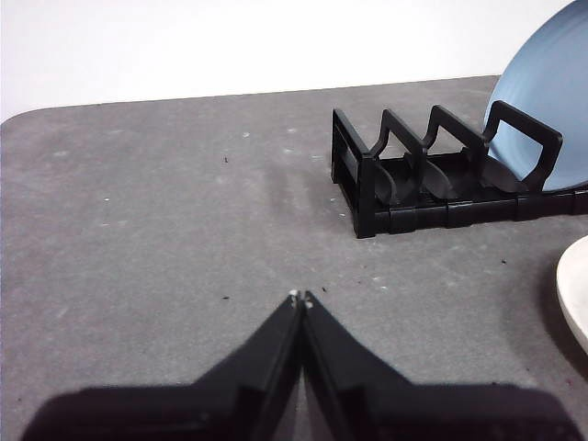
How far back from the lens is point [227, 328]?
(1) 27.9 centimetres
(2) 45.2 centimetres
Answer: (1) 27.9 centimetres
Work out how far point [87, 316] is from point [269, 305].
(1) 7.9 centimetres
(2) 4.9 centimetres
(3) 12.6 centimetres
(4) 20.1 centimetres
Answer: (3) 12.6 centimetres
Give me the direct distance from point [413, 288] to point [391, 207].
(1) 8.5 centimetres
(2) 3.9 centimetres
Answer: (1) 8.5 centimetres
Compute the depth of point [269, 305] in camera coordinates.
(1) 15.8 centimetres
(2) 29.7 centimetres
Answer: (2) 29.7 centimetres
I want to know how far point [87, 316] is from the camera.
(1) 19.4 centimetres
(2) 12.9 centimetres
(3) 8.6 centimetres
(4) 29.1 centimetres
Answer: (4) 29.1 centimetres
